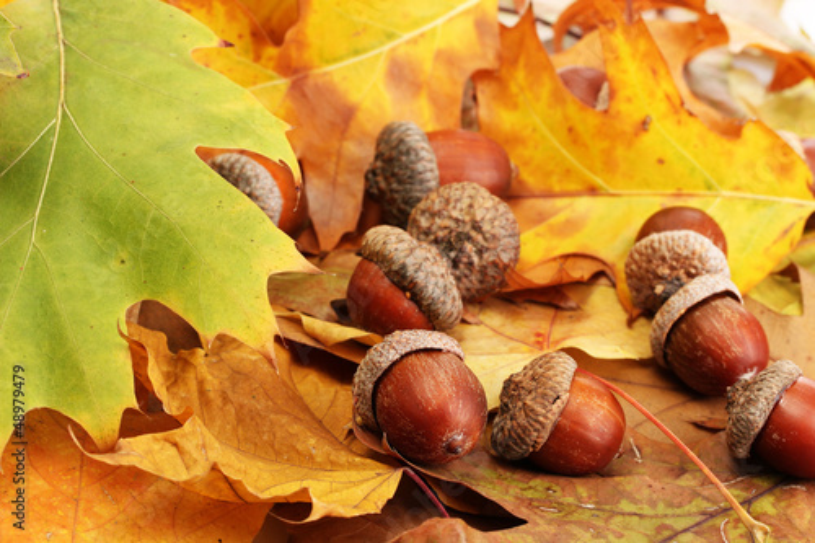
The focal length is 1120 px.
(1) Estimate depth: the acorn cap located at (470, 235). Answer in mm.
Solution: 231 mm
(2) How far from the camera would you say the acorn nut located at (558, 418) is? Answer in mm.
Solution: 197 mm
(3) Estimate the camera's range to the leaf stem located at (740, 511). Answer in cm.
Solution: 18 cm
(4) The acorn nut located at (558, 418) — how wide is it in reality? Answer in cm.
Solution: 2 cm
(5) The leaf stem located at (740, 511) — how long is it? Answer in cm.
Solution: 4 cm
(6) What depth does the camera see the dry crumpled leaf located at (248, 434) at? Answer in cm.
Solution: 19 cm
